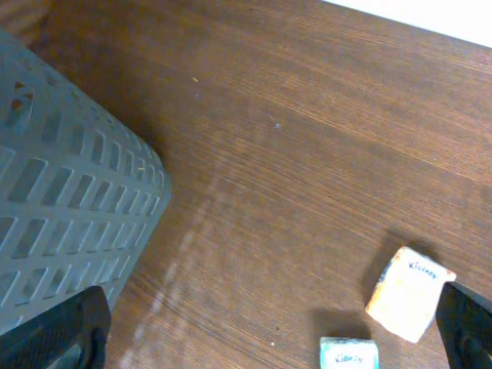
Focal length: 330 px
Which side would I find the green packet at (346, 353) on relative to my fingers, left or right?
right
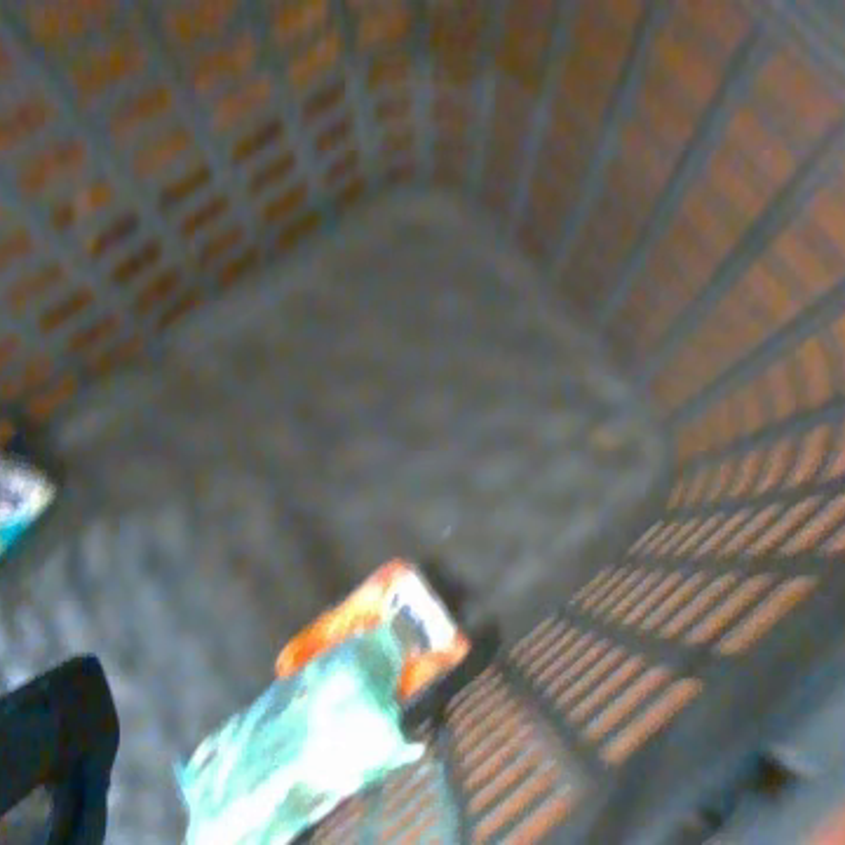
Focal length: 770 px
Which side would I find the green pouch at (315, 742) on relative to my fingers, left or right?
left
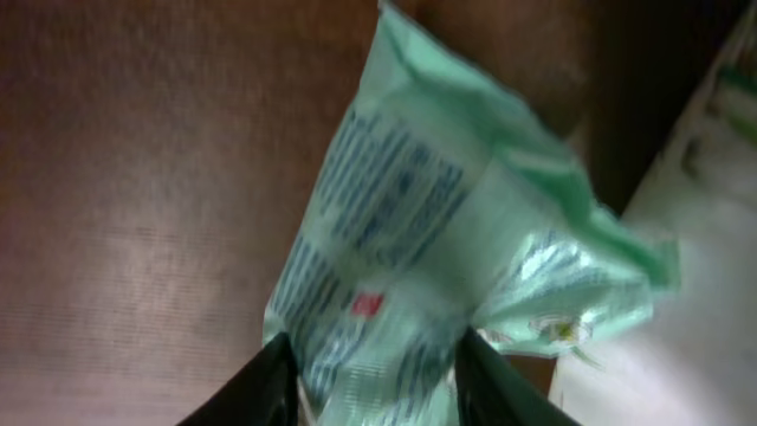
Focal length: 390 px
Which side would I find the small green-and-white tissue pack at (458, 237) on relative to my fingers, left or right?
right
